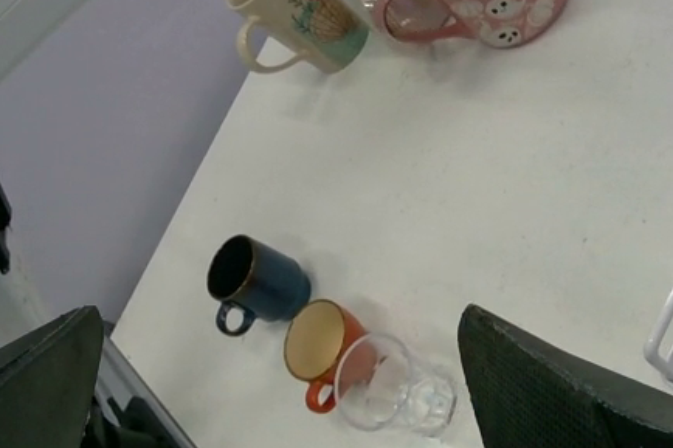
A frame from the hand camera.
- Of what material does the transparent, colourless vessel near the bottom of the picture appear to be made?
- Clear glass or plastic
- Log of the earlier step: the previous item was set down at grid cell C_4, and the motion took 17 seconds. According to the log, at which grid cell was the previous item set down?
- C_4
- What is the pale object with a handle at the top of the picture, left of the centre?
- It is a cream-coloured mug with a picture on its side.
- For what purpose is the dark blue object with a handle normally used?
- Holding drinks
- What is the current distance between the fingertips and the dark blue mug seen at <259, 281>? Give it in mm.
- 376 mm
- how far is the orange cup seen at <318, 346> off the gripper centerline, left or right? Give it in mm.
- right by 29 mm
